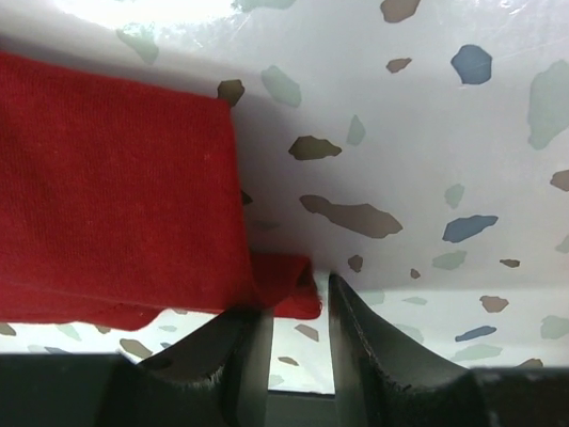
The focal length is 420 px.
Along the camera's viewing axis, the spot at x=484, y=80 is 9 cm out.
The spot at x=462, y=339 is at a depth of 16 cm.
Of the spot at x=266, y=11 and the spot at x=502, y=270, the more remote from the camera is the spot at x=502, y=270.
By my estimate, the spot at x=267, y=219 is 13 cm from the camera.
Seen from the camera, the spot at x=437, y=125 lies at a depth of 10 cm.
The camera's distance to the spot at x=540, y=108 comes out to 9 cm.
